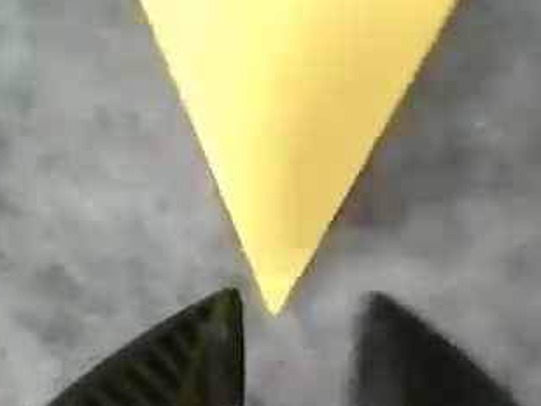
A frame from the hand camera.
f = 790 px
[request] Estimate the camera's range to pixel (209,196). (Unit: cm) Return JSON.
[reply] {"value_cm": 14.6}
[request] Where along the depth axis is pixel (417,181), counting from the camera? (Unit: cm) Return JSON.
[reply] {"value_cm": 14.4}
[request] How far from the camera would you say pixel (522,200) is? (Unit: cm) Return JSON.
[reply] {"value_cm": 14.5}
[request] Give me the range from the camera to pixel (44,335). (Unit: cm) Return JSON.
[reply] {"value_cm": 15.8}
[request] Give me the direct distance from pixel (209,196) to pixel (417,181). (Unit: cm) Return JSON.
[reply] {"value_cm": 3.8}
